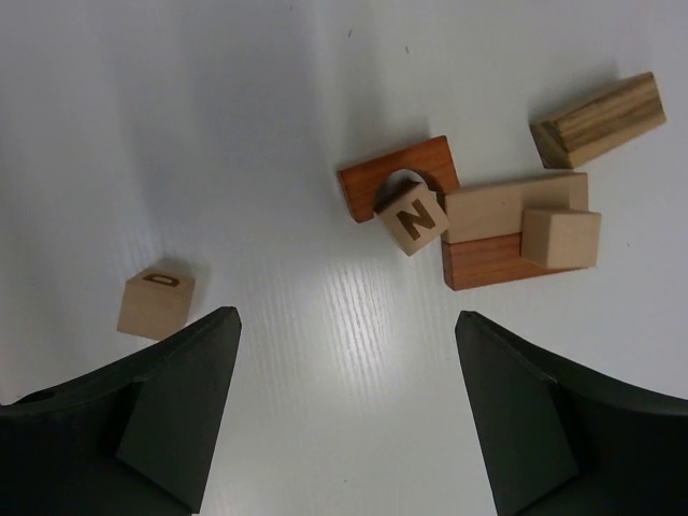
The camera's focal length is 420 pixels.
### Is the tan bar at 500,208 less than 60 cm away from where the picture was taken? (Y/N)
Y.

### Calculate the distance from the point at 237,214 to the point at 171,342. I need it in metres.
0.15

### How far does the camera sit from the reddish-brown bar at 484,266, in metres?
0.26

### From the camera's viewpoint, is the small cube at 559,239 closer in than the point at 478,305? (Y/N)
Y.

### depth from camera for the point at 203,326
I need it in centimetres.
12

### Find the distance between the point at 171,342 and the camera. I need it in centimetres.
11

